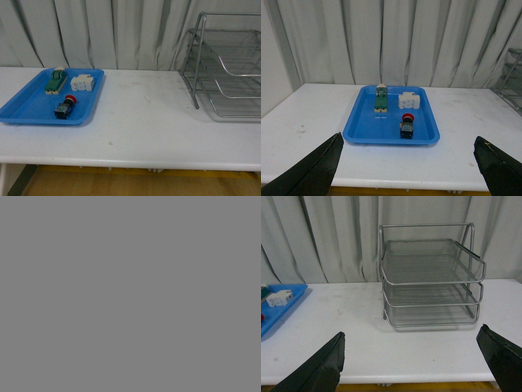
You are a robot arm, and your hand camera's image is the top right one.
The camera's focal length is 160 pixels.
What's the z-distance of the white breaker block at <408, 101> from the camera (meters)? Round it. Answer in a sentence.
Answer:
The white breaker block at <408, 101> appears at a camera distance of 0.58 m.
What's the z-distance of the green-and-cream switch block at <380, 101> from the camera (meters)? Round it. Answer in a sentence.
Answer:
The green-and-cream switch block at <380, 101> appears at a camera distance of 0.58 m.
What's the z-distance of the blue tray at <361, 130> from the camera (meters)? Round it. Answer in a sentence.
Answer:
The blue tray at <361, 130> appears at a camera distance of 0.49 m.
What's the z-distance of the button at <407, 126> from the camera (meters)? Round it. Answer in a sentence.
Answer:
The button at <407, 126> appears at a camera distance of 0.46 m.
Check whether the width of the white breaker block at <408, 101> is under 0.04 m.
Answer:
nope
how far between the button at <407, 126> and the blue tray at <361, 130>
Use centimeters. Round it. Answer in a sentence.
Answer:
A string stretched from the button at <407, 126> to the blue tray at <361, 130> would measure 14 cm.
